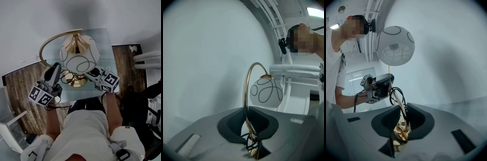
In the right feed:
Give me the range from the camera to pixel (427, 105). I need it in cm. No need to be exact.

The depth is 46 centimeters.

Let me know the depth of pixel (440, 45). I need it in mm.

About 256 millimeters from the camera.

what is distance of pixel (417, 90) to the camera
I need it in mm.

Around 530 millimeters.

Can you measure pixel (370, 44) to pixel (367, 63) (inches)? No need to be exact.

Straight line: 39 inches.

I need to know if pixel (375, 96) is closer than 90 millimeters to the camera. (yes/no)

No.

